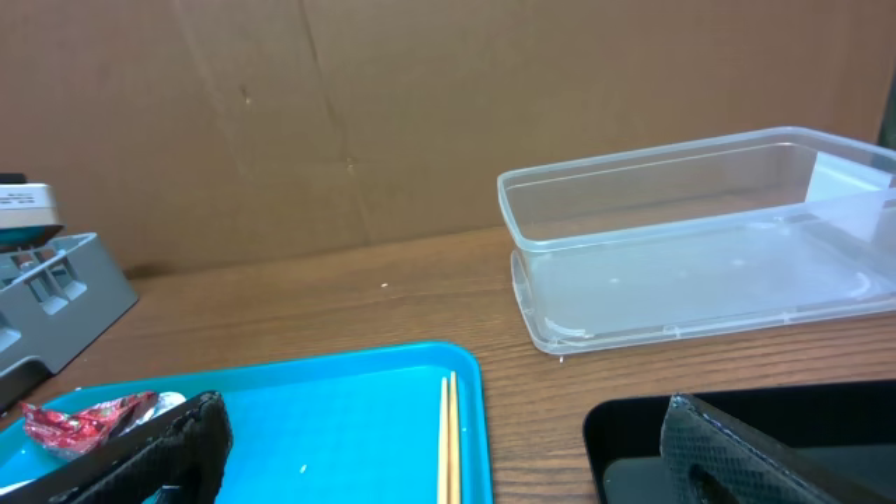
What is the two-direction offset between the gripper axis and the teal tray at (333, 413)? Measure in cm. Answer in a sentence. You'd move 8.8 centimetres to the left and 19.4 centimetres down.
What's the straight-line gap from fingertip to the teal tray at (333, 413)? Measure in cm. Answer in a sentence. The fingertips are 29.1 centimetres from the teal tray.
